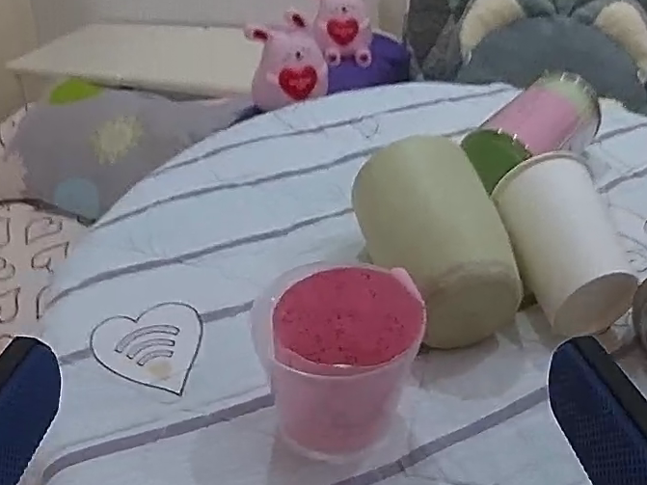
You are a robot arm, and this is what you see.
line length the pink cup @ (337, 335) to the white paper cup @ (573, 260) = 5.3 inches.
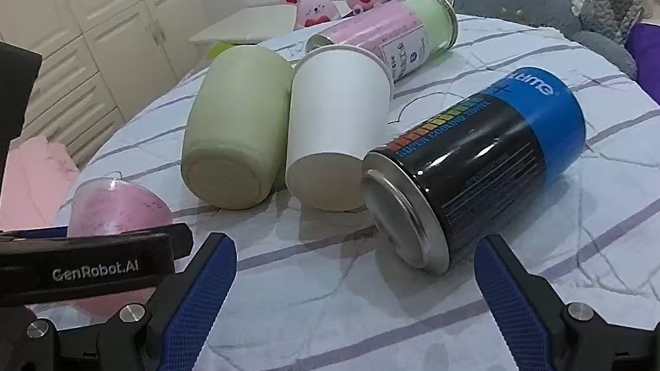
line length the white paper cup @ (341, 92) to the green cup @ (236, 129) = 2.6 inches.
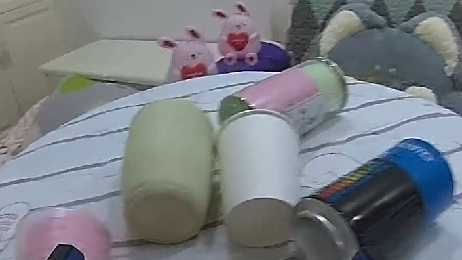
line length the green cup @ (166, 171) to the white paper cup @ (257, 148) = 2.7 inches.
